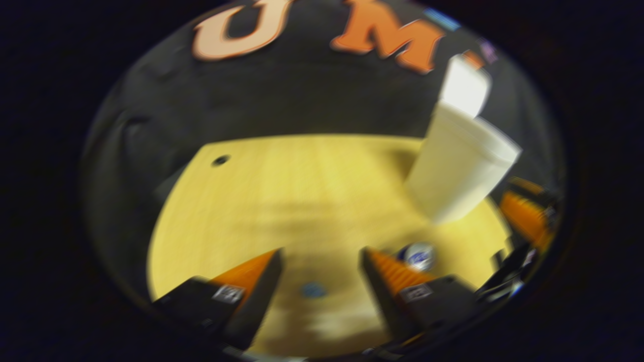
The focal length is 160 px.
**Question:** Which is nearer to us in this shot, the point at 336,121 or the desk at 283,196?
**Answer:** desk at 283,196

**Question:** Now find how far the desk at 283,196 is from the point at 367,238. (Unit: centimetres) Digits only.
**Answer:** 20.2

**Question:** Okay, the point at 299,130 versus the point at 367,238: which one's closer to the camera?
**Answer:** point at 367,238

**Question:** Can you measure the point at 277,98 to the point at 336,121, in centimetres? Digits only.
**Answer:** 20.8

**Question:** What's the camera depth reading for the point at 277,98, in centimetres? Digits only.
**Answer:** 38.2

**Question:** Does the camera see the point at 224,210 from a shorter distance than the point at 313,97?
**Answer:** Yes.

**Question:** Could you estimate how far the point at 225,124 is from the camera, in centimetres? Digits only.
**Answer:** 40.4

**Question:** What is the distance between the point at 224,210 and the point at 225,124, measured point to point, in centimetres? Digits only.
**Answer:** 31.0

